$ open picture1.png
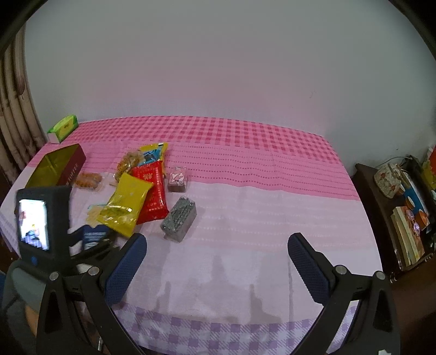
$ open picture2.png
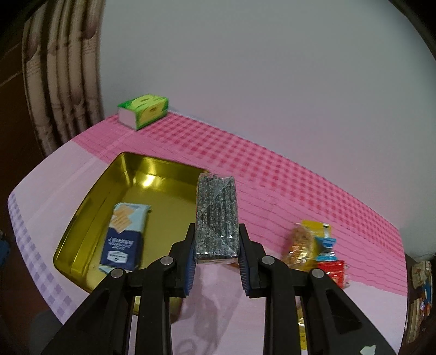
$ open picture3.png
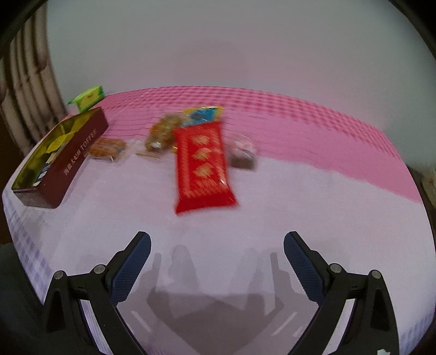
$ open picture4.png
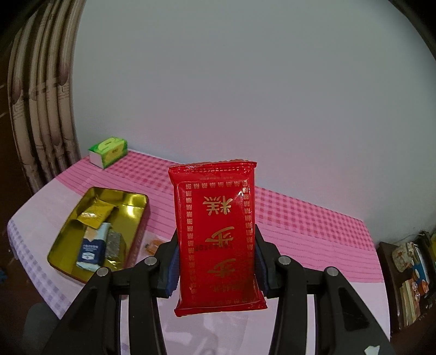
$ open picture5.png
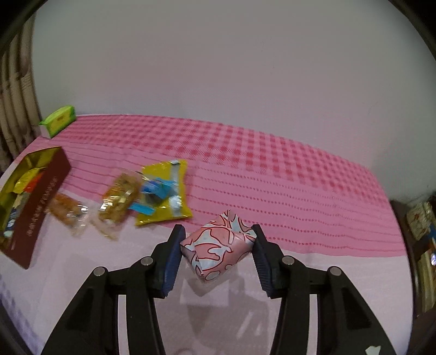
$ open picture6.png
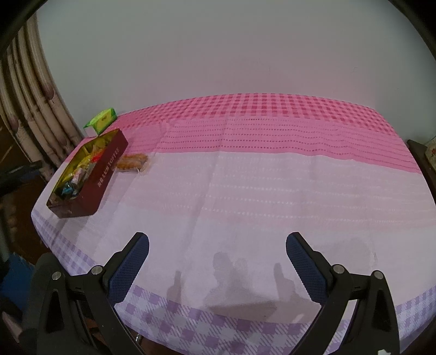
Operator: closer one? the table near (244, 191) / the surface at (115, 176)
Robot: table near (244, 191)
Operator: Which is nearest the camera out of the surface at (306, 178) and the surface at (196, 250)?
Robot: surface at (196, 250)
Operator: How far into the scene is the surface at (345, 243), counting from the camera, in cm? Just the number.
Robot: 14.8
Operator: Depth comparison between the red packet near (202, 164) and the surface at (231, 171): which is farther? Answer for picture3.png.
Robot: surface at (231, 171)
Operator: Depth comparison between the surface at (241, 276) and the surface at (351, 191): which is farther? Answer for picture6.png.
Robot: surface at (351, 191)
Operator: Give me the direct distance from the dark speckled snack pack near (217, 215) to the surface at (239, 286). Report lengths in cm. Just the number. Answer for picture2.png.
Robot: 16.5
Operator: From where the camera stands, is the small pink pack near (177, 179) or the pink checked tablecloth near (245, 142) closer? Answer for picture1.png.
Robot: small pink pack
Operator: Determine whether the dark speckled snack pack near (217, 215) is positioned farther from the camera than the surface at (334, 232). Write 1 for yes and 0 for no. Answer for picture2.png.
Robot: 0
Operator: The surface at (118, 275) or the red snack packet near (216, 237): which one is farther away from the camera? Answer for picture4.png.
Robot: red snack packet near (216, 237)
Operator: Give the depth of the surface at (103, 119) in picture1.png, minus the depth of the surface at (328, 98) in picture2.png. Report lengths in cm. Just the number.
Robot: 23.1
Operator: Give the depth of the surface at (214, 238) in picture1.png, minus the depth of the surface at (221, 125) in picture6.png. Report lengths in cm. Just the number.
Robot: -10.2
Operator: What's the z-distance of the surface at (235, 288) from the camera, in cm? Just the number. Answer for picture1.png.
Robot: 19.9
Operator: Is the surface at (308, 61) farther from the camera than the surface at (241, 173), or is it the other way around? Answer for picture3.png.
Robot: surface at (308, 61)
